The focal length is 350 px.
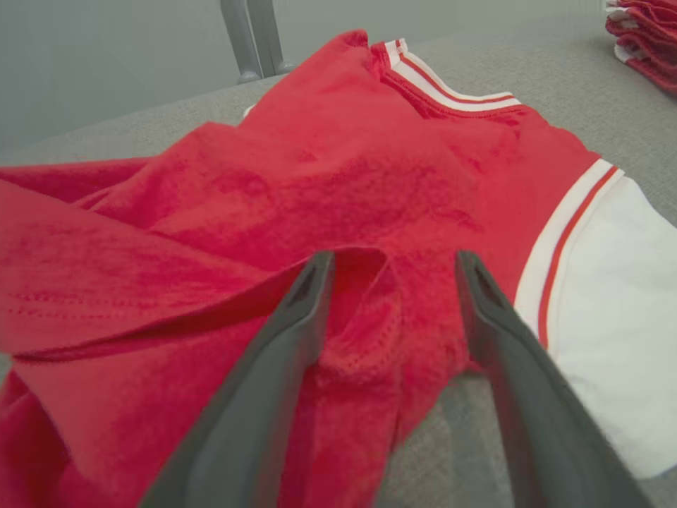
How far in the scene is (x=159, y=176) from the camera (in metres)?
0.139

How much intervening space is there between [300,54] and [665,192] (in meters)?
0.551

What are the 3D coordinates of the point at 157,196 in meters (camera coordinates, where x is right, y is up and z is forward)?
(-0.068, 0.022, 0.137)

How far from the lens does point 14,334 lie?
103 mm

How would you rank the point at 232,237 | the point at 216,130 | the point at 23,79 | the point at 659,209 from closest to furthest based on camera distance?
the point at 232,237 → the point at 216,130 → the point at 659,209 → the point at 23,79

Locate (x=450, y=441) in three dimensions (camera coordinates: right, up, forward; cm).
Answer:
(4.0, -6.7, 12.1)

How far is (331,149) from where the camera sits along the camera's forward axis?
14.7 centimetres

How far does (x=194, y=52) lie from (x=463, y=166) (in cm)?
48.9

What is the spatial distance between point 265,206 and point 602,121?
253mm

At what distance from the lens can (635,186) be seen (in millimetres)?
174

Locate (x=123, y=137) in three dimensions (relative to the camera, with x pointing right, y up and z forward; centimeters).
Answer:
(-14.9, 8.1, 25.0)

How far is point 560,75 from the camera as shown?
0.878ft

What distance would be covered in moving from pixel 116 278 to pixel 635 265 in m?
0.217

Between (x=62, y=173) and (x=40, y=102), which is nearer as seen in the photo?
(x=62, y=173)

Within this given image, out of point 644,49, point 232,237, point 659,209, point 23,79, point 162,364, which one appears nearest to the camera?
point 162,364

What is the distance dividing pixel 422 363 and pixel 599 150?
0.197 m

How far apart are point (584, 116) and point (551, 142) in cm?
7.0

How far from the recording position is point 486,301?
82 millimetres

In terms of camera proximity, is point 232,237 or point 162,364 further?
point 232,237

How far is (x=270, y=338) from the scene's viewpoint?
7.9 cm

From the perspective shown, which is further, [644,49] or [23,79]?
[23,79]

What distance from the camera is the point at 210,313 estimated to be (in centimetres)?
10.8

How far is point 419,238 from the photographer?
149 mm
